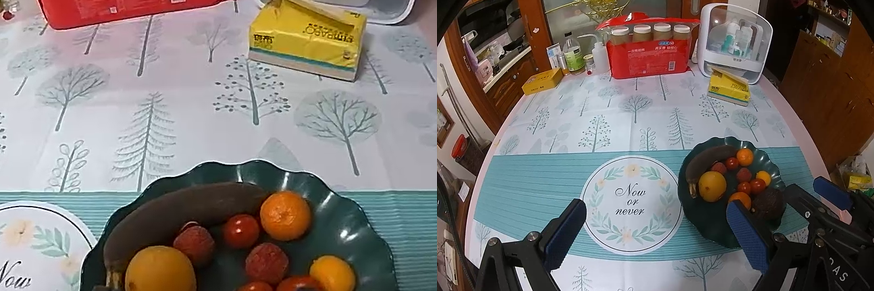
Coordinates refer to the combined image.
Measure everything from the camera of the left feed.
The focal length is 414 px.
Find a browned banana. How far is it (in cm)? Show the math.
Position in the image: (182, 207)
Endpoints: (103, 258), (248, 183)
Apparent span = sqrt((248 - 103)**2 + (258 - 183)**2) = 163 px
Actual span ~ 13.1 cm
Distance = focal length * actual span / apparent span = 414 * 13.1 / 163 = 33.3 cm
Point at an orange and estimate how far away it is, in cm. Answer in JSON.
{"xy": [160, 283], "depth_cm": 27.3}
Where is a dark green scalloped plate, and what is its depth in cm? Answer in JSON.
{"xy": [371, 238], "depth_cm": 30.6}
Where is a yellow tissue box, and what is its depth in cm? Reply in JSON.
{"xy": [307, 40], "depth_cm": 44.5}
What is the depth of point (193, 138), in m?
0.422
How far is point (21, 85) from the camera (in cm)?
51.3
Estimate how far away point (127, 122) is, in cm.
44.6
